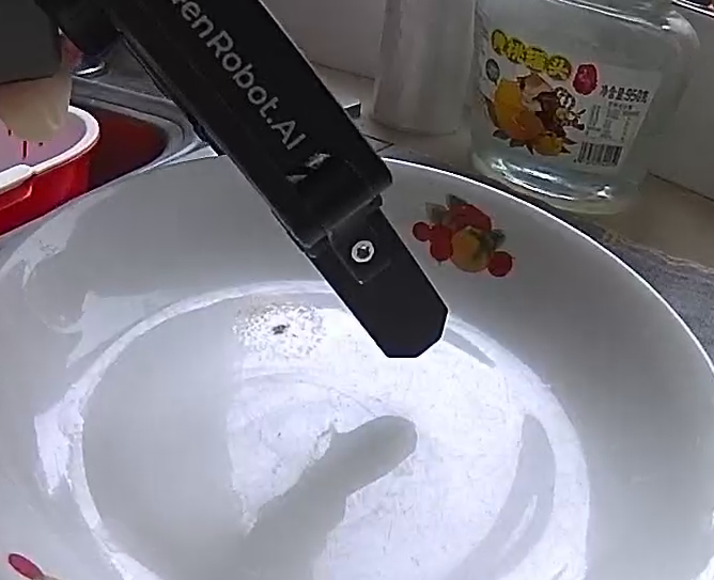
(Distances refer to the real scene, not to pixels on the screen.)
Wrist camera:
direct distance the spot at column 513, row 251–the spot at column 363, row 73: 14in
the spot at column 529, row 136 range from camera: 15in
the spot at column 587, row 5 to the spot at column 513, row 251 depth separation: 5in
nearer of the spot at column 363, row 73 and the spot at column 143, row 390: the spot at column 143, row 390
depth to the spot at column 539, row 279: 8in
